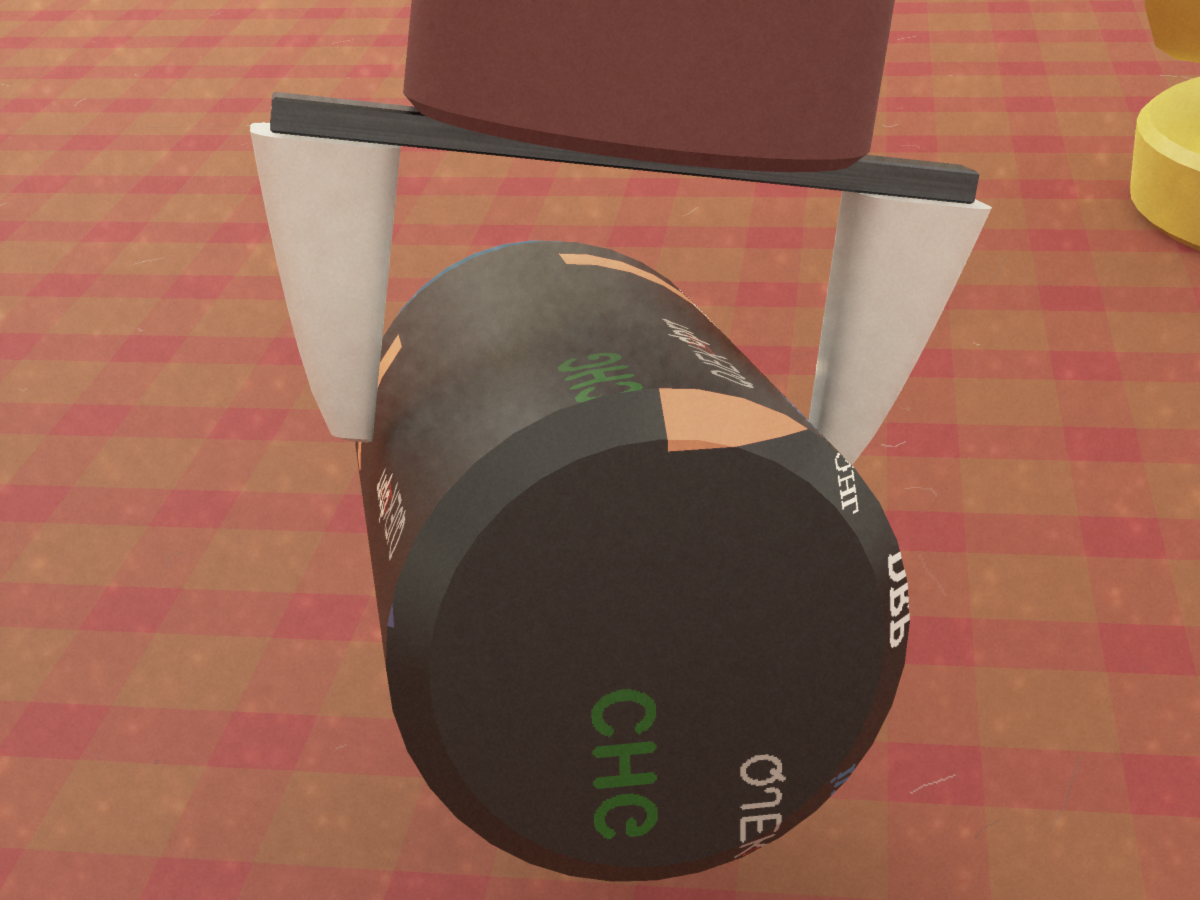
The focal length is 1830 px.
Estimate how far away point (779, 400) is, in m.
0.287
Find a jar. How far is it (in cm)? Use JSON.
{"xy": [617, 571], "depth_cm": 26.8}
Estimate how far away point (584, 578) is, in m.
0.268
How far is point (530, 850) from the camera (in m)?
0.283
